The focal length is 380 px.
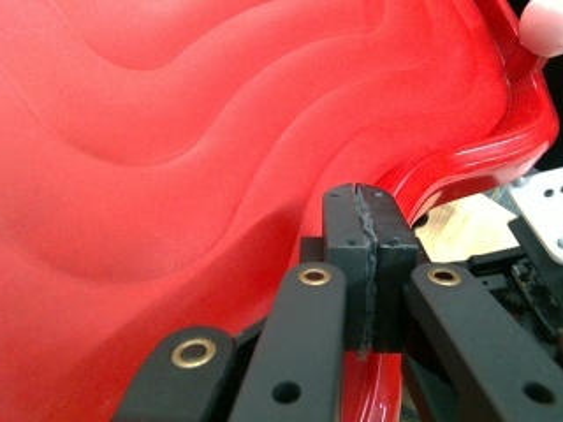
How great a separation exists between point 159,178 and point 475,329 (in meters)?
0.110

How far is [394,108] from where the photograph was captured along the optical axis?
173 millimetres

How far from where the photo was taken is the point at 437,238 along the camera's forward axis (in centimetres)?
50.8

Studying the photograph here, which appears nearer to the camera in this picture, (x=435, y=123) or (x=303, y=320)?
(x=303, y=320)

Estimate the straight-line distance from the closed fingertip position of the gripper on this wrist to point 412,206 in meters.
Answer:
0.030

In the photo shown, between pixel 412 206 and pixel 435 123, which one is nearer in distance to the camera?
pixel 412 206

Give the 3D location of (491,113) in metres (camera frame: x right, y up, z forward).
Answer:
(0.107, 0.050, 0.185)

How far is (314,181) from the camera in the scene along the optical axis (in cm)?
15.2

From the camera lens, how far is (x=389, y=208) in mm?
99

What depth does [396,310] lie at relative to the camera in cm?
8.4

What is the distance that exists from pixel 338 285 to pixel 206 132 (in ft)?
0.303

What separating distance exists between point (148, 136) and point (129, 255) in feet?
0.136

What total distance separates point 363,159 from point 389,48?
64mm

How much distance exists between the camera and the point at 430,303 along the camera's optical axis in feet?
0.215

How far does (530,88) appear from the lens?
185mm

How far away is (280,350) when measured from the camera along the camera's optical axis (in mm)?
58

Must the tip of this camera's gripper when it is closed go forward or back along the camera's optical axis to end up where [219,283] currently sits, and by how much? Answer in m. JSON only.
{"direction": "forward", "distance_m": 0.026}

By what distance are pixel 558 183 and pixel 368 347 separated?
5.15 inches

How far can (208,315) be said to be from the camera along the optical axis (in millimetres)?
133

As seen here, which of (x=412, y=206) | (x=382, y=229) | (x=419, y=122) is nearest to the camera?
(x=382, y=229)

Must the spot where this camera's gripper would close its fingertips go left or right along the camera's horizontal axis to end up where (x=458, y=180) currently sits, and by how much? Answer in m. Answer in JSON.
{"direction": "right", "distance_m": 0.050}

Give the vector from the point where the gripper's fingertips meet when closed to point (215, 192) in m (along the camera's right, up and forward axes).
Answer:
(-0.044, 0.009, 0.031)

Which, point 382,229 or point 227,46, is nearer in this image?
point 382,229

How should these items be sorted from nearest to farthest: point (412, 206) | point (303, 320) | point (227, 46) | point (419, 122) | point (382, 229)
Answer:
point (303, 320)
point (382, 229)
point (412, 206)
point (227, 46)
point (419, 122)

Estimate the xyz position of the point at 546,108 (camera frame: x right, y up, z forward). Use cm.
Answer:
(12.9, 5.0, 17.3)

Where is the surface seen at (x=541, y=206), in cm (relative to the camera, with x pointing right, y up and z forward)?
(11.4, 0.2, 15.7)

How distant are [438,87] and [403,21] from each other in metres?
0.037
